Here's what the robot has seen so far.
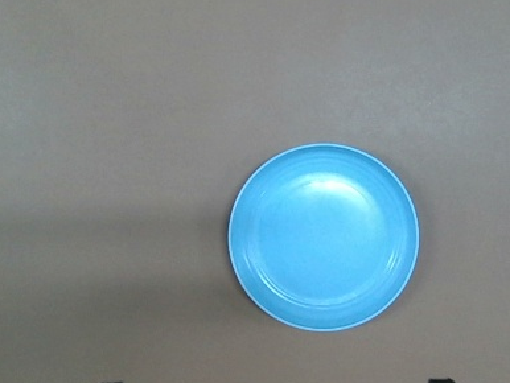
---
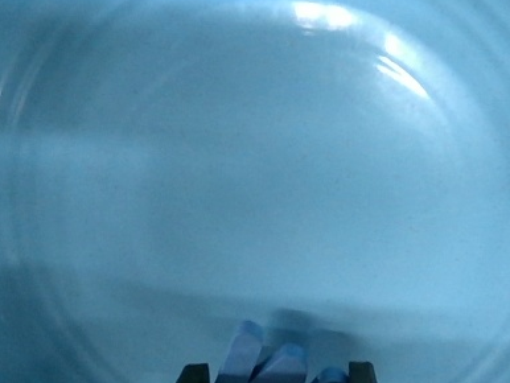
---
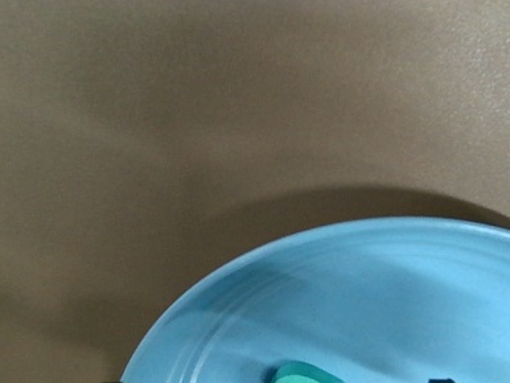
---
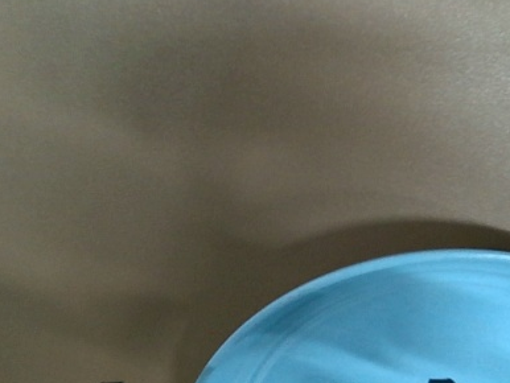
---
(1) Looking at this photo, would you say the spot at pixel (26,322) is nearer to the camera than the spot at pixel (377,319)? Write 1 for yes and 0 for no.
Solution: 0
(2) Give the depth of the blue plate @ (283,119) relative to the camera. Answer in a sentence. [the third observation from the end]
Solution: It's about 5.7 in away.
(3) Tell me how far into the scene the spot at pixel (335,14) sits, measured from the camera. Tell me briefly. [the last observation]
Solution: Looks like 6.1 in.
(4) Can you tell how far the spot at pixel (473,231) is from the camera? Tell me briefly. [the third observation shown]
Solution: 5.1 in or so.
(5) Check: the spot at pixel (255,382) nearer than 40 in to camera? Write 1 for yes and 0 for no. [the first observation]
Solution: 1
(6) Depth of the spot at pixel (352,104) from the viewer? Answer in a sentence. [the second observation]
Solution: I'd estimate 5.5 in.
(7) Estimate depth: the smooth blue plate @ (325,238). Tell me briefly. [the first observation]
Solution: 21.3 in, roughly.
